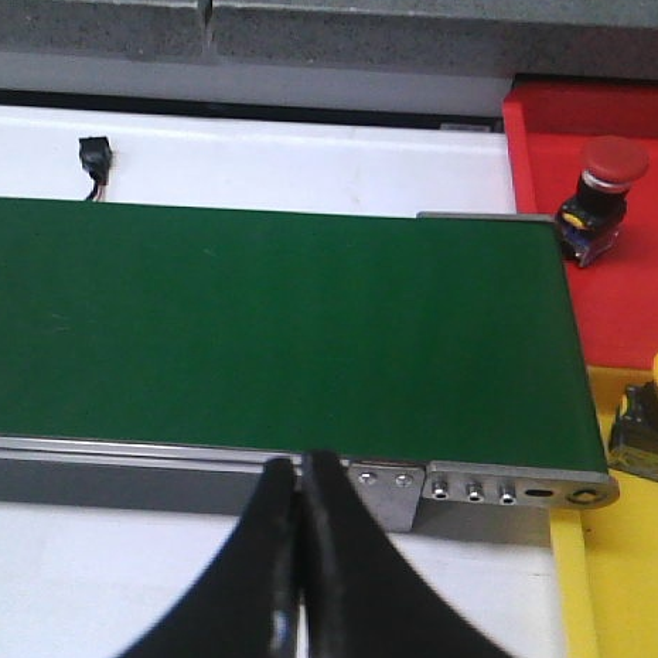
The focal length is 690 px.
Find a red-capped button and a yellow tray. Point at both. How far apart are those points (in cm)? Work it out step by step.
Red-capped button: pixel (614, 159), depth ≈ 40.2 cm
Yellow tray: pixel (655, 565), depth ≈ 33.5 cm
Gap across the image ≈ 20.9 cm
Depth gap = 40.2 − 33.5 = 6.7 cm
Distance = √(gap across the image² + depth gap²) = √(20.9² + 6.7²) = 21.9 cm
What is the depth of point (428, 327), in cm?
34.1
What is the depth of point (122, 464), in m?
0.313
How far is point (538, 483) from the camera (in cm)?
29.3
